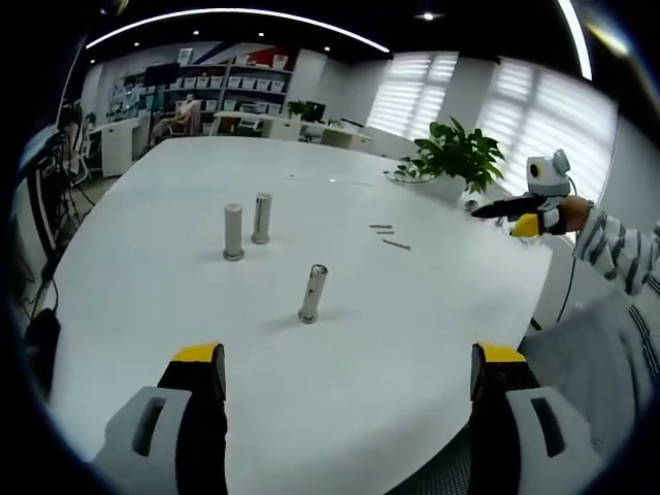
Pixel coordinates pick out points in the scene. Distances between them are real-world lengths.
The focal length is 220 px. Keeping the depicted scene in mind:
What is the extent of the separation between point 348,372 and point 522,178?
2548 mm

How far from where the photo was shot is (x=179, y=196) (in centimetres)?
31.2

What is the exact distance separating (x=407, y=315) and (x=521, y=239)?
1.067 m

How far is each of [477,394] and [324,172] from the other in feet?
2.131

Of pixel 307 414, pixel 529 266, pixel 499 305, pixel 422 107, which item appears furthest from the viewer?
pixel 422 107

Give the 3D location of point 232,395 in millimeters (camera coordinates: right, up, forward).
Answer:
(-84, -109, 121)

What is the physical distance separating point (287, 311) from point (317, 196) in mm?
312

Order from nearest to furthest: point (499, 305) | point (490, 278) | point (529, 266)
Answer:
1. point (499, 305)
2. point (490, 278)
3. point (529, 266)

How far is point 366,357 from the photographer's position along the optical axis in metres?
0.187

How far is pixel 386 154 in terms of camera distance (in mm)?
3411

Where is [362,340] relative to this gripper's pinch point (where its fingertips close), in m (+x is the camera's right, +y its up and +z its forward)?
(0.014, -0.030, 0.086)

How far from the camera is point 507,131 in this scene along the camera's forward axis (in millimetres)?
1658

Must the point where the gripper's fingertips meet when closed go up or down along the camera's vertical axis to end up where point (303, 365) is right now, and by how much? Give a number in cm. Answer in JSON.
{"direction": "down", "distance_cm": 3.8}

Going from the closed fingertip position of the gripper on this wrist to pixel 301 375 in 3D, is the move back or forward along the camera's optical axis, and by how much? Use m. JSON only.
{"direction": "forward", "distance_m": 0.039}

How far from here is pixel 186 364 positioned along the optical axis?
0.216ft

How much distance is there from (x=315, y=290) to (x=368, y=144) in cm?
351.8

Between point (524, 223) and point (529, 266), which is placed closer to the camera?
point (524, 223)

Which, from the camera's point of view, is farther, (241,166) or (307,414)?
(241,166)

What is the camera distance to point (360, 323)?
219mm

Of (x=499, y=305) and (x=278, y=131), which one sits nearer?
(x=499, y=305)

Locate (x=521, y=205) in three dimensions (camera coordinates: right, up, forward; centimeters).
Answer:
(29.7, 7.6, 27.0)

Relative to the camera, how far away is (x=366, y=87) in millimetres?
3652

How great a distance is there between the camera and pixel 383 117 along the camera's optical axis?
3410mm

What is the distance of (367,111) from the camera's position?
372.6 centimetres

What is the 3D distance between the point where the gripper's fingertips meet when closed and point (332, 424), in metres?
0.075

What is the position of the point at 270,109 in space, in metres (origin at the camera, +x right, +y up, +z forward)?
(-1.673, 3.199, 3.959)

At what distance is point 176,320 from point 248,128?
4687 mm
